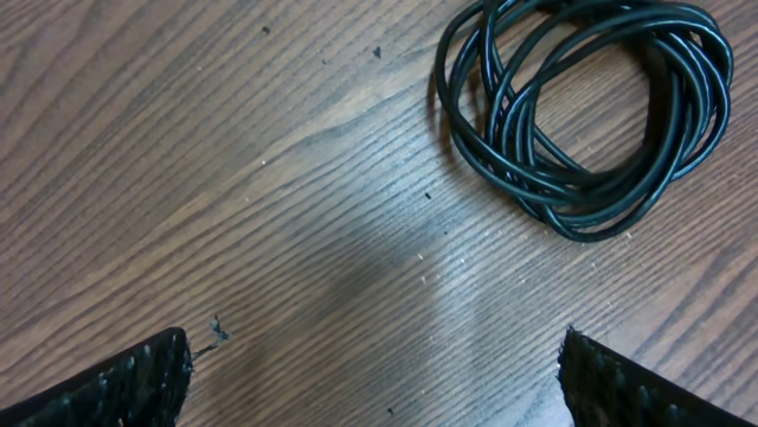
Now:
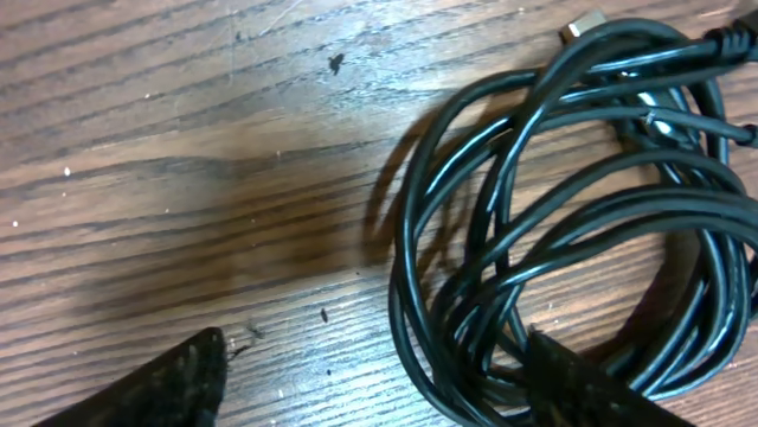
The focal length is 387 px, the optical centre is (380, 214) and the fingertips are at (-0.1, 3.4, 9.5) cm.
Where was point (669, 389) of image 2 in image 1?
[688, 164]
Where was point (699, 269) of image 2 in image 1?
[669, 67]
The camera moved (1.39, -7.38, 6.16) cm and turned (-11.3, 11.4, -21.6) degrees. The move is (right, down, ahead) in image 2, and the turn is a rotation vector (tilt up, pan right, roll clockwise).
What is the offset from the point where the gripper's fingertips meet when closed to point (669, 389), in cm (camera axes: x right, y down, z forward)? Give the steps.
Same point in image 1: (688, 164)
Lens distortion: small
With the camera's turn undone = (688, 164) rotated by (11.3, -11.4, 21.6) degrees = (593, 190)
Shift in y = 190 - 389 = -199 px
Pixels from centre = 190 - 214 = -24 px
Depth = (focal length · move down - pixels from centre · move ahead) / shift = (387 · (-7.38) - (-24) · 6.16) / (-199) = (-2856.06 - (-147.84)) / (-199) = -2708.22 / (-199) = 13.6 cm
Right of the camera ≈ 10.3 cm
Down from the camera ≈ 6.3 cm
Offset = (right, down, depth) - fingertips = (10.3, 6.3, 13.6) - (-0.1, 3.4, 9.5) = (10.4, 2.9, 4.1) cm
Between the fingers? no
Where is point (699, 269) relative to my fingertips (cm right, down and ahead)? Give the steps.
Same point in image 1: (669, 67)
Lens distortion: small
With the camera's turn undone = (669, 67) rotated by (11.3, -11.4, 21.6) degrees = (622, 100)
Shift in y = 100 - 269 = -169 px
Pixels from centre = 100 - 214 = -114 px
Depth = (focal length · move down - pixels from centre · move ahead) / shift = (387 · (-7.38) - (-114) · 6.16) / (-169) = (-2856.06 - (-702.24)) / (-169) = -2153.82 / (-169) = 12.7 cm
Right of the camera ≈ 10.6 cm
Down from the camera ≈ 1.9 cm
Offset = (right, down, depth) - fingertips = (10.6, 1.9, 12.7) - (-0.1, 3.4, 9.5) = (10.7, -1.5, 3.2) cm
Between the fingers? no
